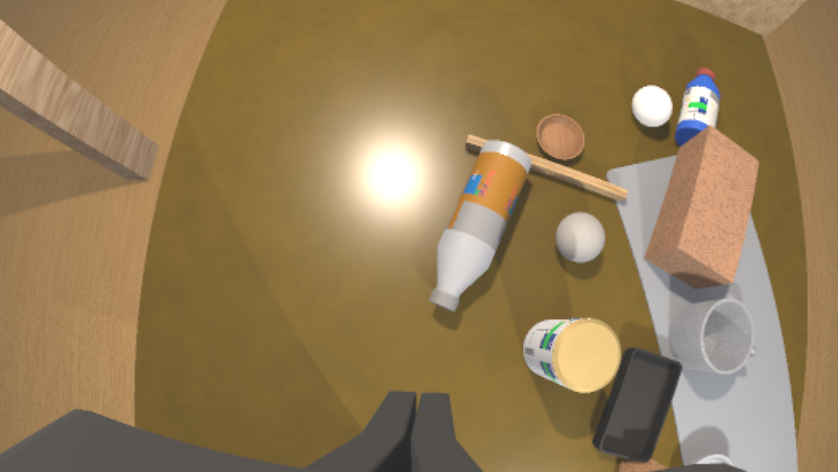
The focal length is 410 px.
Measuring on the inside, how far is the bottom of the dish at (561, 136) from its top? about 1.1 centimetres
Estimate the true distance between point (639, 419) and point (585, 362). about 19.1 centimetres
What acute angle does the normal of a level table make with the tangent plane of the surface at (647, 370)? about 90°
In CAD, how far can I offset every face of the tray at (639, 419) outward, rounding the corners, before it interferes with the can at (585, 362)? about 5.8 centimetres
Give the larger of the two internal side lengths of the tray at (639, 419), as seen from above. about 12.4 centimetres
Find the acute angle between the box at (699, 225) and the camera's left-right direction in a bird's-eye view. about 62°
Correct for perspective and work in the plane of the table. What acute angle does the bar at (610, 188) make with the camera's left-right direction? about 18°
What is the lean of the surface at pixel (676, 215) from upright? about 0°
